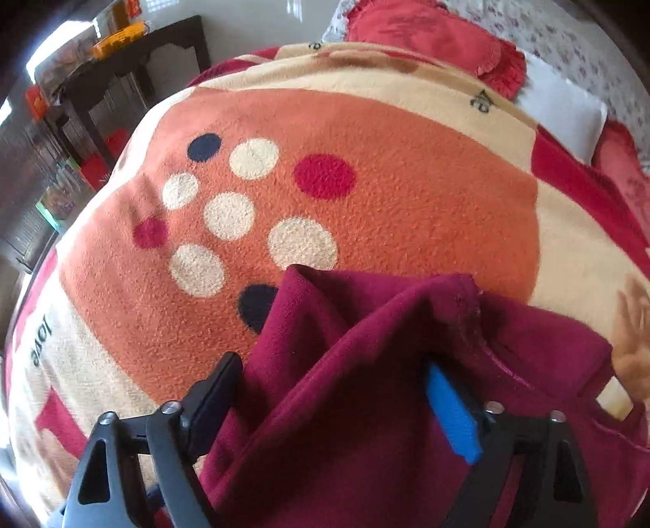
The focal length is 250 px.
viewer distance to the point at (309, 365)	8.7 cm
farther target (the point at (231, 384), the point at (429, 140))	The point at (429, 140)
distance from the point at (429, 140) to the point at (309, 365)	14.3 cm
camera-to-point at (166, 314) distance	12.4 cm
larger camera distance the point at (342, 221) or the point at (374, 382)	The point at (342, 221)
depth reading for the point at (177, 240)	13.9 cm
